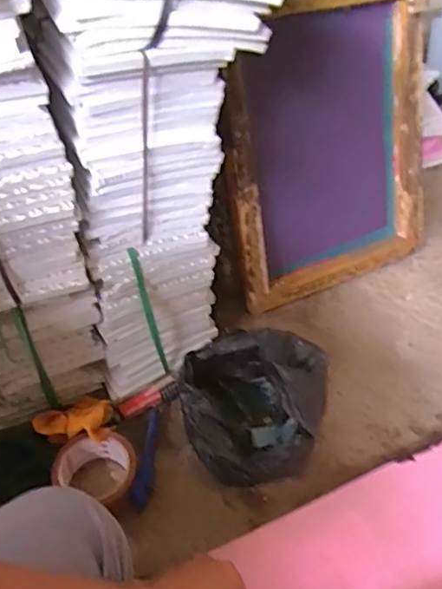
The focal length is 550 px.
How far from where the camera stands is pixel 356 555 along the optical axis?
24.92 inches

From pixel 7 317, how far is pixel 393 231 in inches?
25.81

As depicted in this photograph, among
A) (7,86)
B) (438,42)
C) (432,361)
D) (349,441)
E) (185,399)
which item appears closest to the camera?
(7,86)

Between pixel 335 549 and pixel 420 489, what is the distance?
0.408 feet

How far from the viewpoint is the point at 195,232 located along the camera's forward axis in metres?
0.674

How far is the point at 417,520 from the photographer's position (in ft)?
2.122

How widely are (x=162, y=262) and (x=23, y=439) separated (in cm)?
29.0

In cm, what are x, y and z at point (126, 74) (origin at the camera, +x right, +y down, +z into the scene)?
(-8.8, -20.5, 50.5)

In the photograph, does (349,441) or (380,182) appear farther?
(380,182)

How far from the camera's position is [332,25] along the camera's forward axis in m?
0.736

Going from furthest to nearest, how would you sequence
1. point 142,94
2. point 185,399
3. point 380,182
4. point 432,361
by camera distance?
1. point 380,182
2. point 432,361
3. point 185,399
4. point 142,94

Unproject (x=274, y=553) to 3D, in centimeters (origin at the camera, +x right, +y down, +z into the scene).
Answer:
(6.0, 28.8, 63.0)

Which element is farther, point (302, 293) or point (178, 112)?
point (302, 293)

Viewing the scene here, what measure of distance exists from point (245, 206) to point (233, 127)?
0.121 metres

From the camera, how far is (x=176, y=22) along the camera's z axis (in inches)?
19.09

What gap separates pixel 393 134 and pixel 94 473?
0.668 m

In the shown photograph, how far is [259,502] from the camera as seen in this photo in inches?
27.39

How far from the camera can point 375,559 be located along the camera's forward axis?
24.79 inches

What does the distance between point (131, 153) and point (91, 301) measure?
0.203 metres

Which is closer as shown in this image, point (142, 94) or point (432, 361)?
point (142, 94)

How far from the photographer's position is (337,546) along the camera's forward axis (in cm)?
63.7

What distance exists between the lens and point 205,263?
28.05 inches

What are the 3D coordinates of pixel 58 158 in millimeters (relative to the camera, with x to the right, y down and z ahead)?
(-157, -132, 531)
